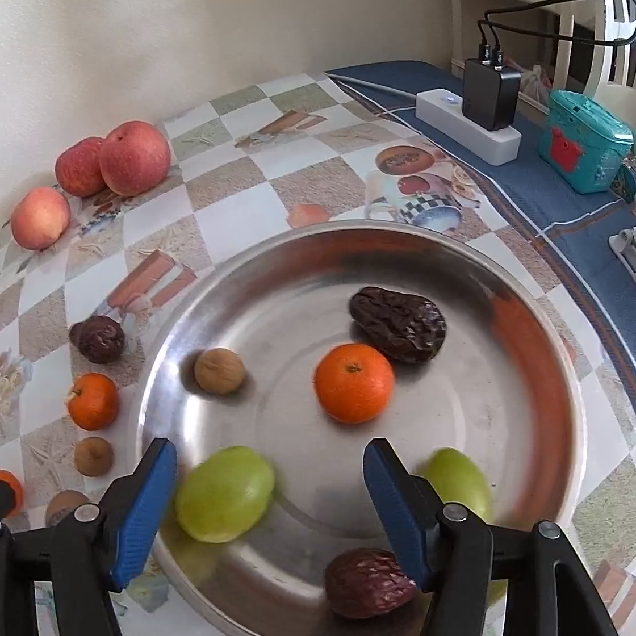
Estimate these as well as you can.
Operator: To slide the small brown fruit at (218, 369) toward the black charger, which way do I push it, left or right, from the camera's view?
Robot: Right.
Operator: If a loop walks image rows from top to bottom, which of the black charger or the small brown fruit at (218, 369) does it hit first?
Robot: The black charger.
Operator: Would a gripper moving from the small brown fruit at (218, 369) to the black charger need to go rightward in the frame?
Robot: Yes.
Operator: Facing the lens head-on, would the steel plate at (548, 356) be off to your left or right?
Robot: Left.
